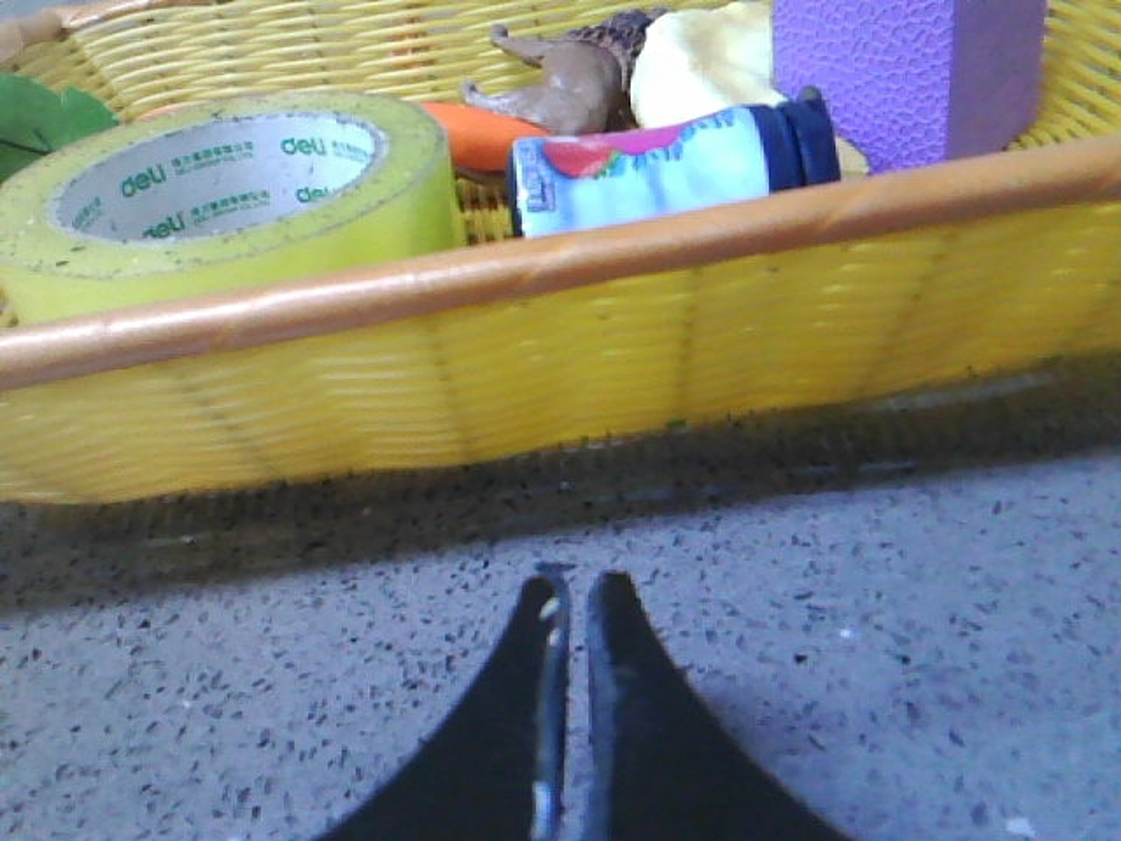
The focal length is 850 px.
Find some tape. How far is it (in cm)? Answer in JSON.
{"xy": [254, 191], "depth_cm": 25.7}
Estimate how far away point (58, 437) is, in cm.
15.2
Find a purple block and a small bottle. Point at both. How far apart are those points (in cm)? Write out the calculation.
Purple block: pixel (923, 79), depth ≈ 24.3 cm
Small bottle: pixel (741, 153), depth ≈ 20.3 cm
Difference across the image ≈ 6.7 cm
Depth difference = 24.3 − 20.3 = 4.0 cm
Total distance = √(difference across the image² + depth difference²) = √(6.7² + 4.0²) = 7.8 cm
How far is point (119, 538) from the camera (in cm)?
19.6
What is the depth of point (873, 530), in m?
0.175
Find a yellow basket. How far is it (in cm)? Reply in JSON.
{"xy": [936, 275], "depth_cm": 14.4}
